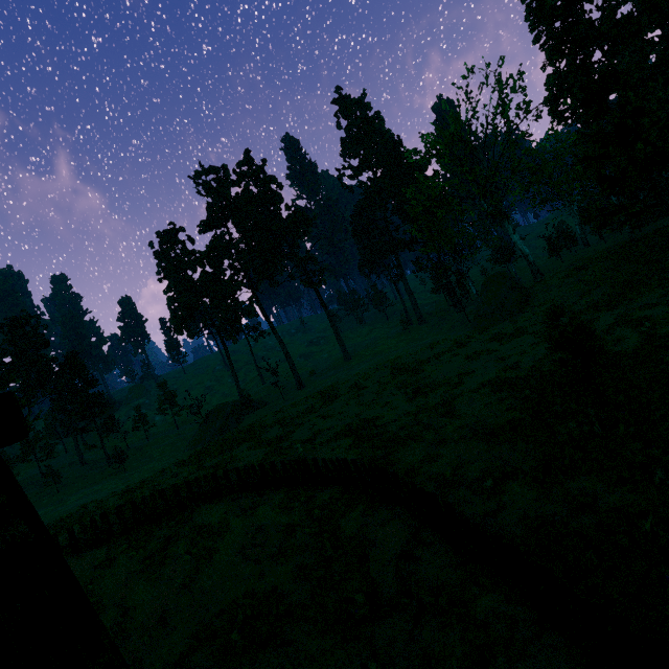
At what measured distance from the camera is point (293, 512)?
1318 centimetres

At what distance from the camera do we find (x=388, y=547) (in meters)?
9.27

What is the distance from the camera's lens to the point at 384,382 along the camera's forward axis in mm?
29750

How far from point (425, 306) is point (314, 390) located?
3952cm

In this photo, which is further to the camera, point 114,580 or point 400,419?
point 400,419

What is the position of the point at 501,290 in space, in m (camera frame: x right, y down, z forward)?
(17.83, -4.75, 35.78)

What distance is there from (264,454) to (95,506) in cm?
1954

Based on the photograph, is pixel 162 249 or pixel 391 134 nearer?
pixel 162 249

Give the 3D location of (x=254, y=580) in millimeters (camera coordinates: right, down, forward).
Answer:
(-2770, 8527, 11586)

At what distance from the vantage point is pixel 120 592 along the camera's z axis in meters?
12.6

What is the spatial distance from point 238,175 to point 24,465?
215 feet

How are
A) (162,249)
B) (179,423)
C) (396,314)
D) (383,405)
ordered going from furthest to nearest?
(396,314) > (179,423) > (162,249) > (383,405)

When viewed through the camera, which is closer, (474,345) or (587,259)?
(474,345)

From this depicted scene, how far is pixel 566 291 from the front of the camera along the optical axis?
30.7 meters

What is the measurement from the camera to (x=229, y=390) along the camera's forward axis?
71688mm

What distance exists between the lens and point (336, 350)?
6869 cm

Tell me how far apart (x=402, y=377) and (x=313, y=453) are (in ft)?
43.1

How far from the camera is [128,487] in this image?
100ft

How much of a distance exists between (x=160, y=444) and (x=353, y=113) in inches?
2416

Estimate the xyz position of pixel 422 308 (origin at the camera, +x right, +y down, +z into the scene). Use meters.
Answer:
(18.90, -5.48, 71.56)

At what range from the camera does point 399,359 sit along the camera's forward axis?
36.9m

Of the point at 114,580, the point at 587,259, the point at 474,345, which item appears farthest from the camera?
the point at 587,259

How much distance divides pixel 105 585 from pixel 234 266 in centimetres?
4595
